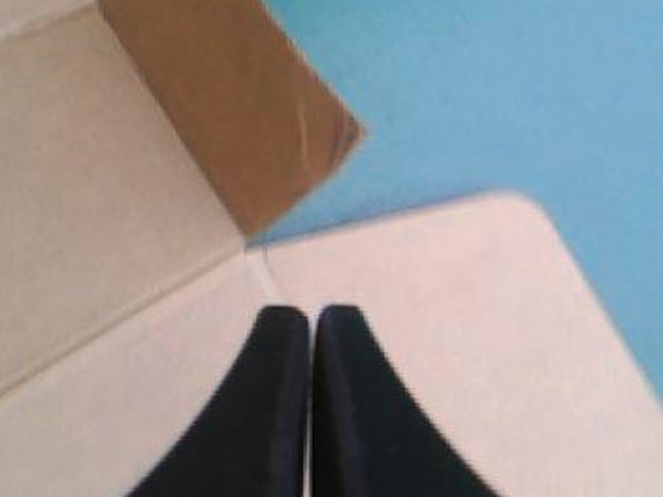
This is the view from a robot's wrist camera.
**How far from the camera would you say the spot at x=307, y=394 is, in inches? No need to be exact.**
4

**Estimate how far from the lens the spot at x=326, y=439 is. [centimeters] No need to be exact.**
10

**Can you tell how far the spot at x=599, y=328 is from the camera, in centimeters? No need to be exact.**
34

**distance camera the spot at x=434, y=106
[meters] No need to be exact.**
0.33

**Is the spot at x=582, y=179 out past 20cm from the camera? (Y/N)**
Y.

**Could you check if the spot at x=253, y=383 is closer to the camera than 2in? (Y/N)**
N.

